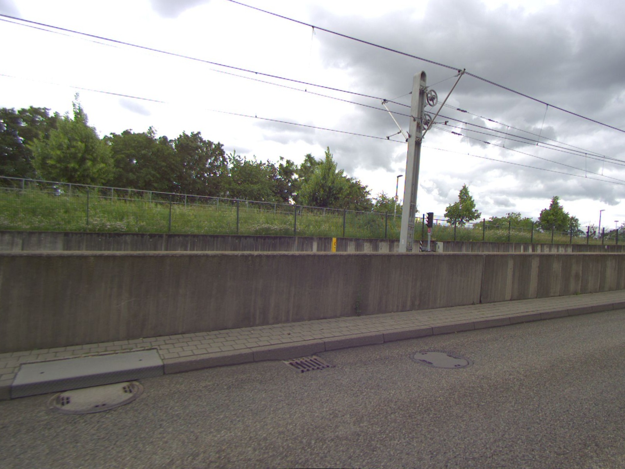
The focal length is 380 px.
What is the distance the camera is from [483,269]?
26.9ft

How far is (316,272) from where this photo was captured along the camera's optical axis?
20.0ft

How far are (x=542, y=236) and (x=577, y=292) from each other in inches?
785

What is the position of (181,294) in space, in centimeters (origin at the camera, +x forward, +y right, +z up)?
(511, -172, -76)

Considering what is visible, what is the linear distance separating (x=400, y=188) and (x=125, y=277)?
33.0 ft

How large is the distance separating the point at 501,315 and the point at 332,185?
19419 millimetres

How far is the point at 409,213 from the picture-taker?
521 inches

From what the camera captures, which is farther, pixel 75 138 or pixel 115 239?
pixel 75 138

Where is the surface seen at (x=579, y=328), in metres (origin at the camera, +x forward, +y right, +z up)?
(6.50, 4.59, -1.55)

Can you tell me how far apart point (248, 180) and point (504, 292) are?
38807mm

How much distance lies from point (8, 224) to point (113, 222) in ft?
9.18

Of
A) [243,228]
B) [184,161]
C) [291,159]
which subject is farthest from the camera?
[291,159]

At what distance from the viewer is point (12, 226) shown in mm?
11781

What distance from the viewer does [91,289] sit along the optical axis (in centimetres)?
459

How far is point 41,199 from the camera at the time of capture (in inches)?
514

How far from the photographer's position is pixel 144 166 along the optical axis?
3654 centimetres

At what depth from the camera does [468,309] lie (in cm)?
712

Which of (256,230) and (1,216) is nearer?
(1,216)

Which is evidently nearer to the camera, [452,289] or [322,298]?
[322,298]

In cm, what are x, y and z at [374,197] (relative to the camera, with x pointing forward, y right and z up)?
(5816, 940, 546)

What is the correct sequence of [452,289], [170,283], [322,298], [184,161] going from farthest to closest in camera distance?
[184,161] → [452,289] → [322,298] → [170,283]

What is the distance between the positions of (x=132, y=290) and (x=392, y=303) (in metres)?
4.29

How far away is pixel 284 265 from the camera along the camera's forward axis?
583 centimetres
